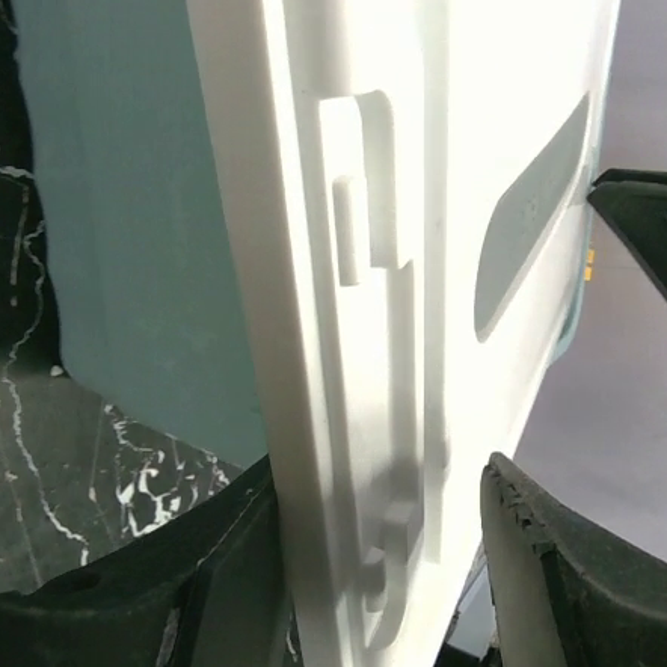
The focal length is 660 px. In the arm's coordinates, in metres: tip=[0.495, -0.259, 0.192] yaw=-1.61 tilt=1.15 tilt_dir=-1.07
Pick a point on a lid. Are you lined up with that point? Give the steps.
Lid: at (403, 112)
Going straight down, the gripper lands at: (388, 446)
Gap right in the picture ≈ -0.022 m (measured in the arm's xy plane; from this camera angle, the point appears right of the landing spot)
Gap up in the picture ≈ 0.071 m
Picture right, in the arm's axes = (cos(yaw), sin(yaw)) = (cos(-1.61), sin(-1.61)) = (-0.039, -0.999)
Picture up, in the arm's axes = (-sin(yaw), cos(yaw)) = (0.999, -0.039)
Move = gap right · picture right + gap up · picture up = -0.022 · (-0.039, -0.999) + 0.071 · (0.999, -0.039) = (0.072, 0.019) m
New position = tip + move = (0.495, -0.259) + (0.072, 0.019) = (0.567, -0.240) m
Distance to move = √(0.072² + 0.019²) = 0.074 m
Lined up (within 0.02 m)? 0.074 ≥ 0.02, so no
